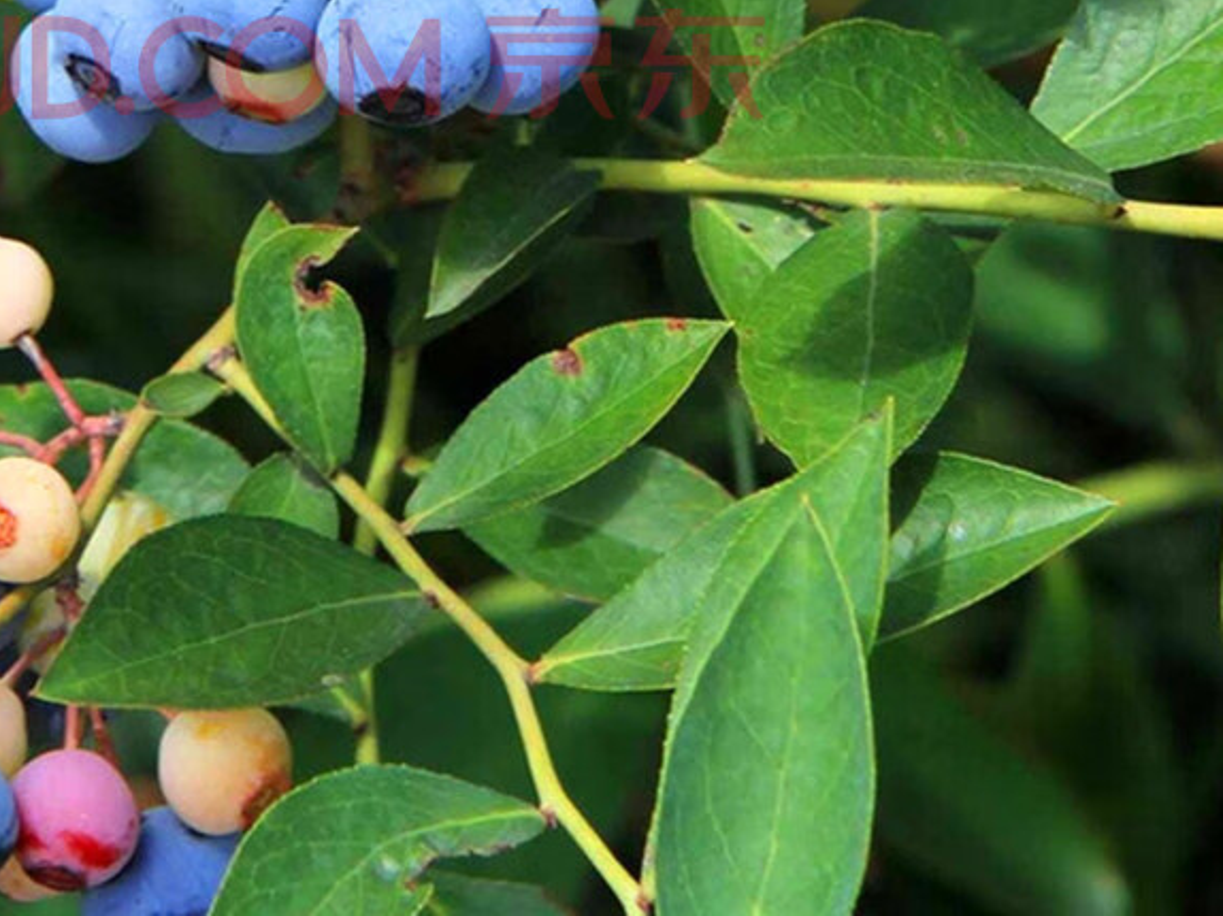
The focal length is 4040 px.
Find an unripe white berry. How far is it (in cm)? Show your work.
Location: (18, 520)
Endpoints: (3, 459), (33, 580)
Apparent size = √((33 − 3)² + (580 − 459)²) = 125 px
Actual size ≈ 1.1 cm
Distance = focal length × actual size ÷ apparent size = 4040 × 1.1 ÷ 125 = 35.6 cm
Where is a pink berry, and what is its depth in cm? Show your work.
Location: (73, 821)
Endpoints: (64, 750), (82, 889)
Apparent size = √((82 − 64)² + (889 − 750)²) = 140 px
Actual size ≈ 1.3 cm
Distance = focal length × actual size ÷ apparent size = 4040 × 1.3 ÷ 140 = 37.5 cm
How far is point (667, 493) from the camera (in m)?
0.396
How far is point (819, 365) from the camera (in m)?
0.373
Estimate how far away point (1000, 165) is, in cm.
35.4
